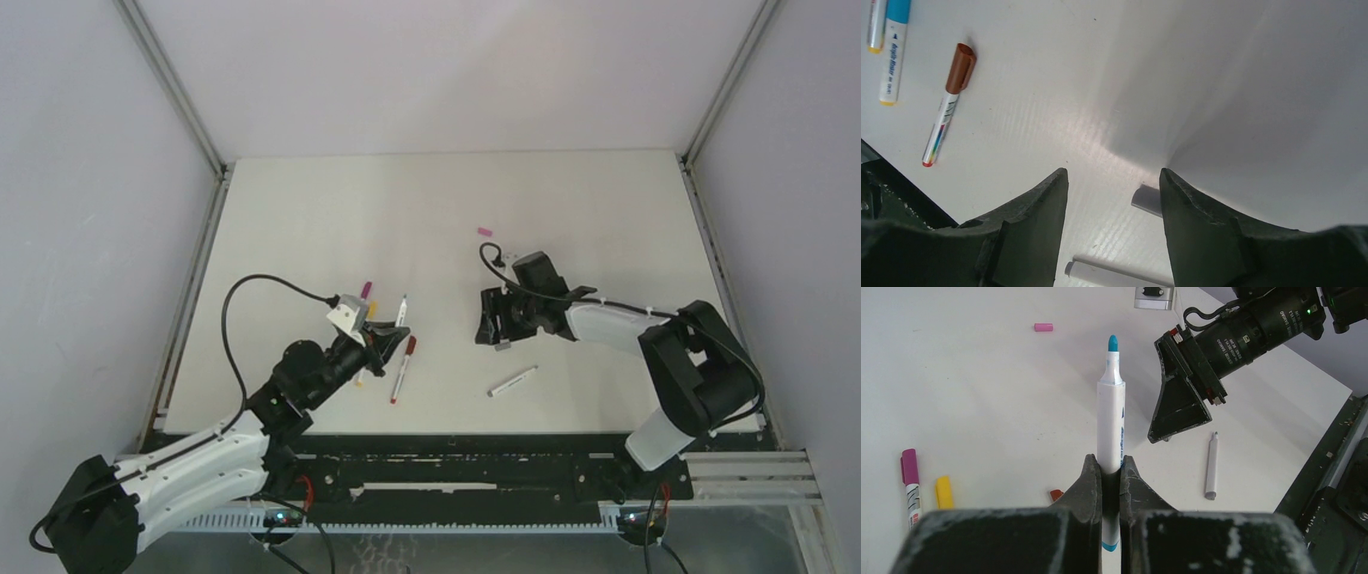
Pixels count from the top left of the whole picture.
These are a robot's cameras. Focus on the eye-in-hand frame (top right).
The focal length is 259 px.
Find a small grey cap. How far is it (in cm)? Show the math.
Location: (1147, 199)
Edges: (1145, 211), (1155, 188)
Size in pixels = √((1155 − 1145)² + (211 − 188)²) = 25 px
Actual size ≈ 1.6 cm
Distance = focal length × actual size / size in pixels = 259 × 1.6 / 25 = 16.6 cm
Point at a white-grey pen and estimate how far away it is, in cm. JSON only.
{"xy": [1111, 275], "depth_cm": 19.5}
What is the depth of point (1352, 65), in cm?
10.5
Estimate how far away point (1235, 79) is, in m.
0.125
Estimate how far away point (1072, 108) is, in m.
0.172
